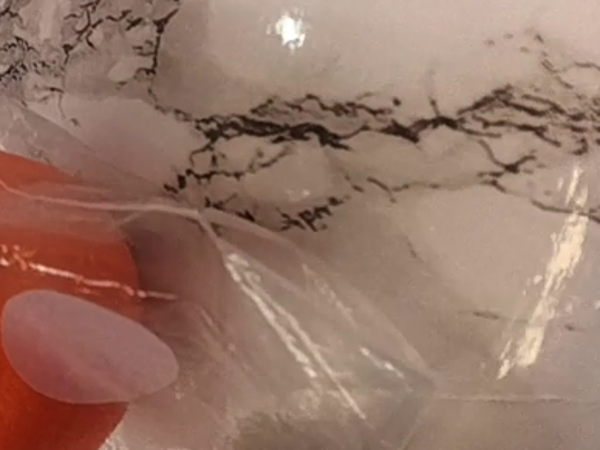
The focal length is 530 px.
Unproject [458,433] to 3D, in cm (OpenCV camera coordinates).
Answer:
(2.5, 3.1, 7.5)

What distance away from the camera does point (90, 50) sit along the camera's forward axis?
12.4cm

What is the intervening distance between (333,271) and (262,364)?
0.022 meters

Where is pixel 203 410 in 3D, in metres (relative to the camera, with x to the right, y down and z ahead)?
(-0.018, 0.036, 0.097)

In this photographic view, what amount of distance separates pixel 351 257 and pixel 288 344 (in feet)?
0.063

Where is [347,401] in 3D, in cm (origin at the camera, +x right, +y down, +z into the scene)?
(0.8, 2.9, 8.5)

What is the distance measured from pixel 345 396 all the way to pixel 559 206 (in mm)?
45

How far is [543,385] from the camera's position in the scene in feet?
0.220

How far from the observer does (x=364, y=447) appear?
0.274ft

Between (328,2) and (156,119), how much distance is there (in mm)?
47

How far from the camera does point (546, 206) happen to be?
6.6cm

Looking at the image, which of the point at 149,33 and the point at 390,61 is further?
the point at 149,33

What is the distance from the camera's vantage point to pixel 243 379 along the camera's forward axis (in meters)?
0.095

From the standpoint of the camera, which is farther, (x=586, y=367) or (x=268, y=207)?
(x=268, y=207)

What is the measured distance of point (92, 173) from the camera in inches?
4.83

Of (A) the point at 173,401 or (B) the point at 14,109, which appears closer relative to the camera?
(A) the point at 173,401

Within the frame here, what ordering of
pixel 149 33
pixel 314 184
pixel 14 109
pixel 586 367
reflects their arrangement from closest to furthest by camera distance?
1. pixel 586 367
2. pixel 314 184
3. pixel 149 33
4. pixel 14 109

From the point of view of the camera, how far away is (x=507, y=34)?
67 millimetres

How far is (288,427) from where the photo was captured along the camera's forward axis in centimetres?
9.1

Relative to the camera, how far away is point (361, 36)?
3.17 inches

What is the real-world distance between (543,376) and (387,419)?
26 millimetres

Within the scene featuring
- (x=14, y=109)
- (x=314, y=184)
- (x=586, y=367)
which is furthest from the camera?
(x=14, y=109)

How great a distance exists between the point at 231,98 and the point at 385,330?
5.0cm
